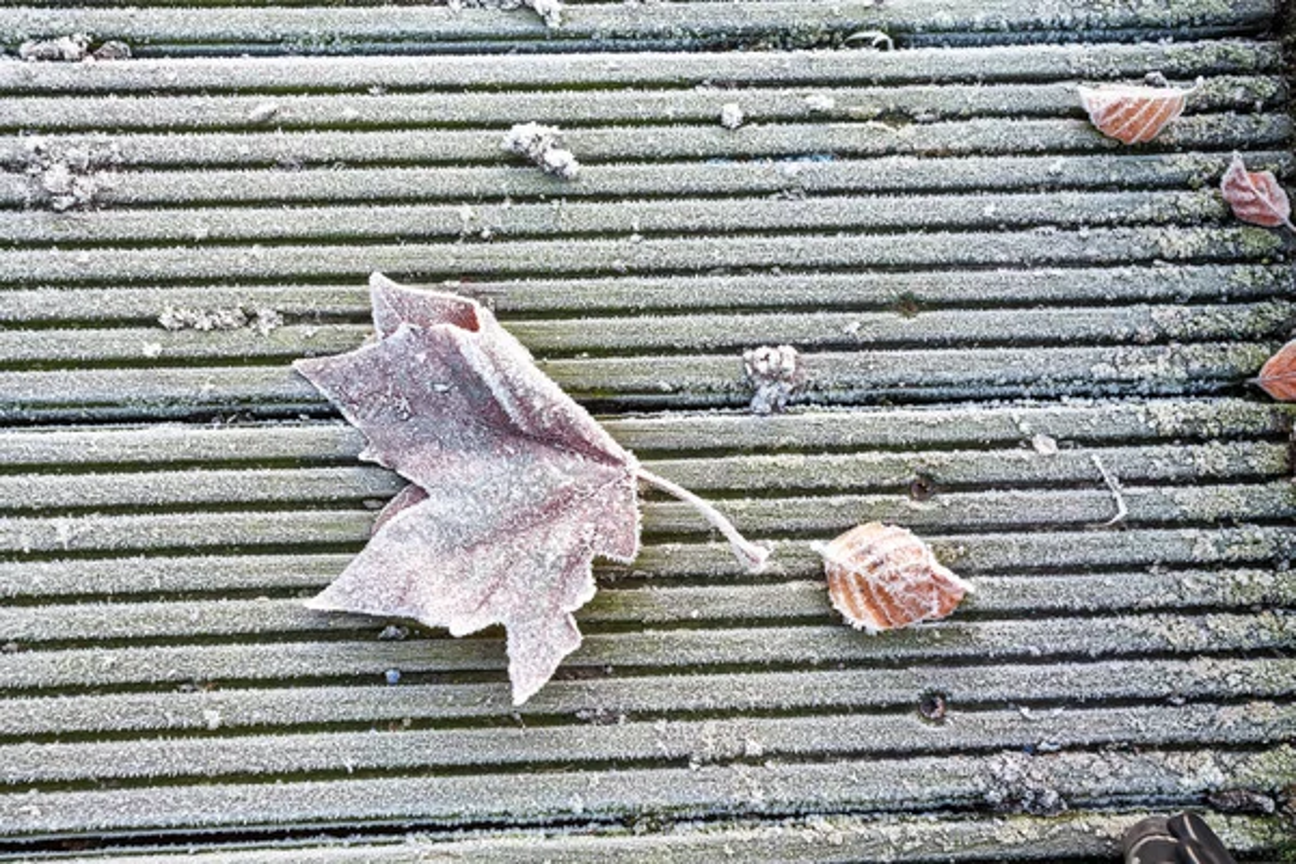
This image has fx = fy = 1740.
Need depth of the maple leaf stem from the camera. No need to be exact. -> 22 in
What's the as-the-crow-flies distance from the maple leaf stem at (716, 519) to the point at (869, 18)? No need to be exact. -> 7 in
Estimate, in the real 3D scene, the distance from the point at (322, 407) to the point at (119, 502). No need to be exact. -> 3 in
